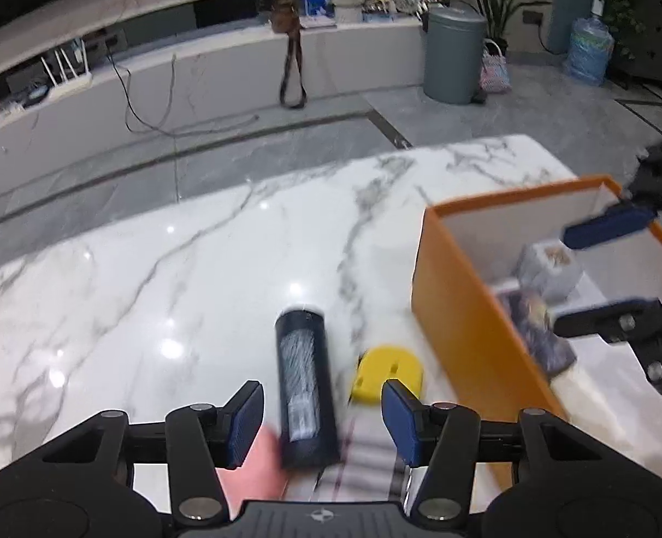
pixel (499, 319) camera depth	22 centimeters.
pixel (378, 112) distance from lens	153 centimeters.
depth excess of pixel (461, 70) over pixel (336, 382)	117 centimeters.
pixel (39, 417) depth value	30 centimeters.
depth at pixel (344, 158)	131 centimeters.
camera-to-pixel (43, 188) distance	134 centimeters.
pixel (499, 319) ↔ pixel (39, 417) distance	40 centimeters.
